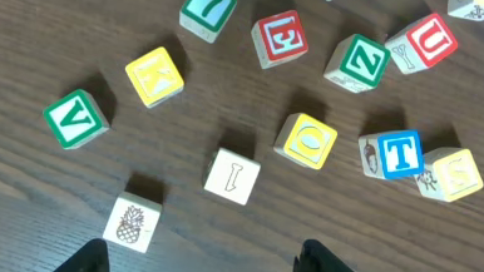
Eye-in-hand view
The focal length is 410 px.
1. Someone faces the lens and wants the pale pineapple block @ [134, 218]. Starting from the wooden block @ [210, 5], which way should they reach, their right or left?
Right.
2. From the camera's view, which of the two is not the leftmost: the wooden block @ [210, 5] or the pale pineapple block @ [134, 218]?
The wooden block.
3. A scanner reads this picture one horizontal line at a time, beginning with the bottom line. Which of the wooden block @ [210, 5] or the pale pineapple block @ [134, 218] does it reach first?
The pale pineapple block.
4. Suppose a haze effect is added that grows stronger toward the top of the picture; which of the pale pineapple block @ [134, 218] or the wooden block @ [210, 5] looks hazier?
The wooden block.
